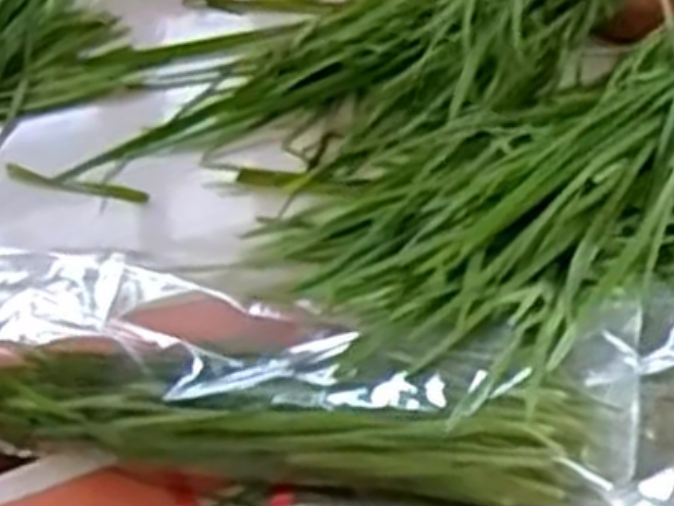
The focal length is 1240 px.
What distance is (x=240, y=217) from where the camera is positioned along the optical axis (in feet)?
2.43

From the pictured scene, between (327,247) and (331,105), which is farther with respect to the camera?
(331,105)

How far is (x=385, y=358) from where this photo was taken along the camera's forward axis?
1.927 ft

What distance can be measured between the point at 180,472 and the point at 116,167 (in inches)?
10.94

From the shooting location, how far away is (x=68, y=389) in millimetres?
595

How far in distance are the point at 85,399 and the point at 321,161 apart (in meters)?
0.26

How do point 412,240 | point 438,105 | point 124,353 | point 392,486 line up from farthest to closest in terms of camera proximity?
point 438,105, point 412,240, point 124,353, point 392,486

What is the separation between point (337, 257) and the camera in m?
0.68

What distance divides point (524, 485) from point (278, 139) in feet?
1.14

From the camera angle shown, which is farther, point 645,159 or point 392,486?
point 645,159

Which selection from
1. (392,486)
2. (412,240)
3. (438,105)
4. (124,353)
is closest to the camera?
(392,486)

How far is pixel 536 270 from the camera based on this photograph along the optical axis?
635mm

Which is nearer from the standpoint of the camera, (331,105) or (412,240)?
(412,240)

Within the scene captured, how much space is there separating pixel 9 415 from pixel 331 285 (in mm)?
180

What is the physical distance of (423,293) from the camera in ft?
2.04

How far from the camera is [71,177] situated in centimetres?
77.1

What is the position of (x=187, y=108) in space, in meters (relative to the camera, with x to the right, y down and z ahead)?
(-0.101, -0.098, 0.837)

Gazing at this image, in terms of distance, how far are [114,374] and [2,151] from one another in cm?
25.1

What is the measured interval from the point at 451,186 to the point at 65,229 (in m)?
0.23

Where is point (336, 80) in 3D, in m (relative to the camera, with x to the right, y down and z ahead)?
(-0.001, -0.118, 0.852)

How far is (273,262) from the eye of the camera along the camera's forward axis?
27.74 inches

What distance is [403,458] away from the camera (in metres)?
0.54

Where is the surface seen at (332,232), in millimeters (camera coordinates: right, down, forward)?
(-3, -12, 719)
